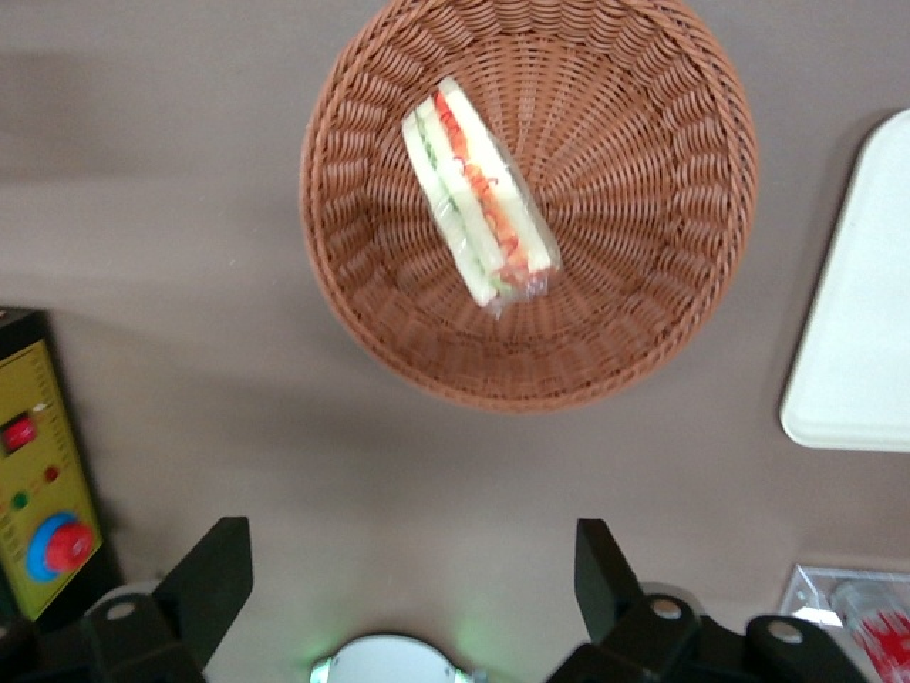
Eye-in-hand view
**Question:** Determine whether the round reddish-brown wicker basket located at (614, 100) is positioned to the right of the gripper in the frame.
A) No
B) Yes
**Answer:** B) Yes

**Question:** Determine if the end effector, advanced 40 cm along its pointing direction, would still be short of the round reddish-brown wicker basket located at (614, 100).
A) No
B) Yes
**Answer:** A) No

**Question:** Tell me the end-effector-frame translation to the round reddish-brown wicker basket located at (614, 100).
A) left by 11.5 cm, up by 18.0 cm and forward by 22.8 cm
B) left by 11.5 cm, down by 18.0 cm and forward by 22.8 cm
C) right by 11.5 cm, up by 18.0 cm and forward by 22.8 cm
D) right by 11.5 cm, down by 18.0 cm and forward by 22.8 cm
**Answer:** C) right by 11.5 cm, up by 18.0 cm and forward by 22.8 cm

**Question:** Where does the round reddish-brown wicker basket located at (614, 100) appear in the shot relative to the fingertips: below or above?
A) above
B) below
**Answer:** A) above

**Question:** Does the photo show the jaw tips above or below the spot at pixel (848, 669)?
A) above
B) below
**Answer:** A) above

